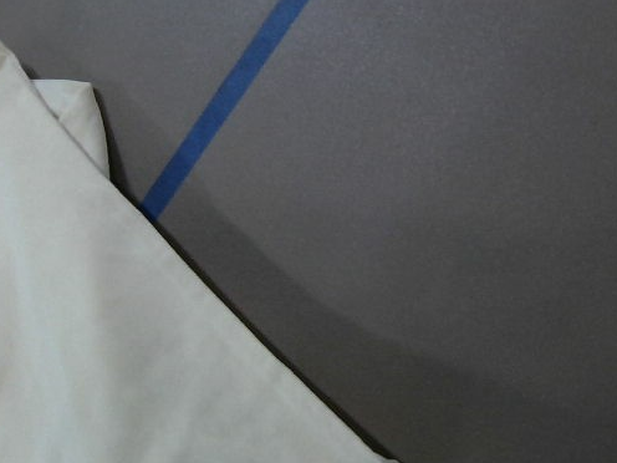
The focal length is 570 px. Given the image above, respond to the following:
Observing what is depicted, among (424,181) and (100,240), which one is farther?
(100,240)

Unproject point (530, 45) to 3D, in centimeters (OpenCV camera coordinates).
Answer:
(6.7, -5.6, 16.9)

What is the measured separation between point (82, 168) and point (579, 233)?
0.173 metres

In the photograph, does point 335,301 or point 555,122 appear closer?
point 555,122

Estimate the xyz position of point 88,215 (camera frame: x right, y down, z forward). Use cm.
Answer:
(-8.0, -0.6, 21.5)

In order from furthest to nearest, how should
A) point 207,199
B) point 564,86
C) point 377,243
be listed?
point 207,199 > point 377,243 > point 564,86

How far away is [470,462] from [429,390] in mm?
23

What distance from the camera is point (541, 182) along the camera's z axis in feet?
0.540

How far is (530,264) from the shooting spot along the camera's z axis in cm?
16.5

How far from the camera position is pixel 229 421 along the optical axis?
189 millimetres

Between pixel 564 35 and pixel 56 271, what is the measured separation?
0.187 m

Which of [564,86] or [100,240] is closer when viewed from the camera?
[564,86]

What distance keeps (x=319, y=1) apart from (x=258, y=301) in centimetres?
10.7

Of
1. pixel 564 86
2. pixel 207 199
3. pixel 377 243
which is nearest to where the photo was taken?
pixel 564 86

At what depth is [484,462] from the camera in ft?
0.546

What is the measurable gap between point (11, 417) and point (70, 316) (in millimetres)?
58

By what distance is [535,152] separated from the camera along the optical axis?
0.166 metres

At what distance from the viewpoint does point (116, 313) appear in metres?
0.205

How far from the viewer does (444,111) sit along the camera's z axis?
0.178 metres

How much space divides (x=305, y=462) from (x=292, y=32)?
142 mm

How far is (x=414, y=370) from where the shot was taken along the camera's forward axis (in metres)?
0.176

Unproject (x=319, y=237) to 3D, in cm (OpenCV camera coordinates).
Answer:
(0.4, 0.2, 19.3)

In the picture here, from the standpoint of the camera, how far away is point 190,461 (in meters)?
0.191
